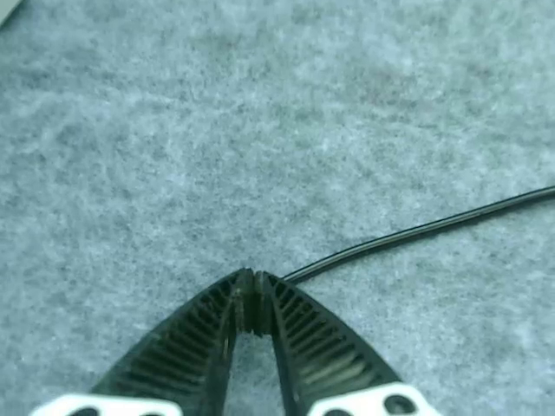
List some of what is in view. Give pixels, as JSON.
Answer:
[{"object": "black cord", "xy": [415, 234]}]

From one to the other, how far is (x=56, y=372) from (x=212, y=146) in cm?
8.9

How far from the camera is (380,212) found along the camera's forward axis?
129 millimetres

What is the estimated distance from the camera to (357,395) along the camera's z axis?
0.076 meters

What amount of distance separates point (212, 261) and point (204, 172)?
0.030m

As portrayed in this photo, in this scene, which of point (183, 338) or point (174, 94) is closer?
point (183, 338)

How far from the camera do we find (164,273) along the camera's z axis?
0.129 meters

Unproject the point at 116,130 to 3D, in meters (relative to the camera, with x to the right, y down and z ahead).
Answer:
(-0.058, -0.026, 0.133)

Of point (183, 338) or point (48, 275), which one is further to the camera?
point (48, 275)

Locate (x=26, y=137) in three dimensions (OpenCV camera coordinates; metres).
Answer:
(-0.089, -0.024, 0.133)

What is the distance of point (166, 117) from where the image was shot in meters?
0.133

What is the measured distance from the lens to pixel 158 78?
13.4 cm

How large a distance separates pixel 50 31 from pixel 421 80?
5.06 inches

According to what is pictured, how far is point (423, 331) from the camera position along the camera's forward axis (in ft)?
0.412

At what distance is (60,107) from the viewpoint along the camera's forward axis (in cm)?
13.4

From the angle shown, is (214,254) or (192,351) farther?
(214,254)

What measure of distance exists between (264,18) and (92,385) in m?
0.133

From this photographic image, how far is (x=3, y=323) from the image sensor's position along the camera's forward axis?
0.128m
